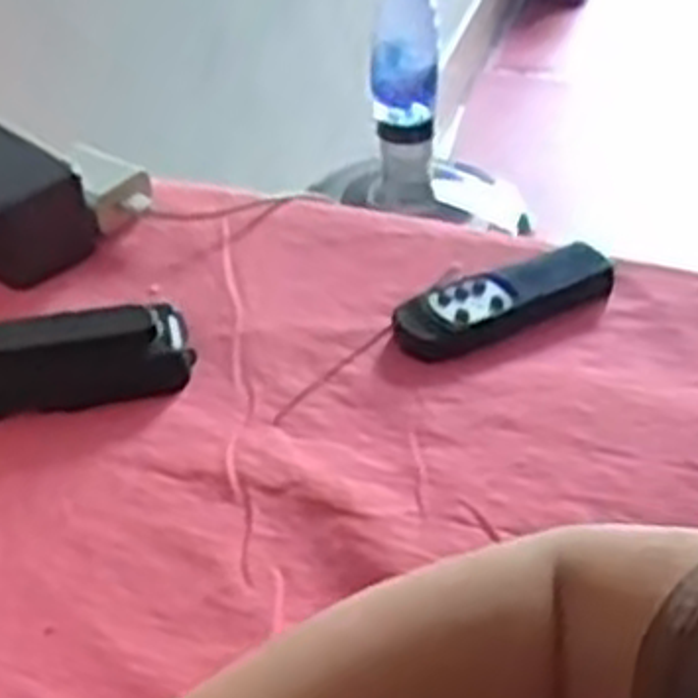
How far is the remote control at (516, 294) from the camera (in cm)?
65.2
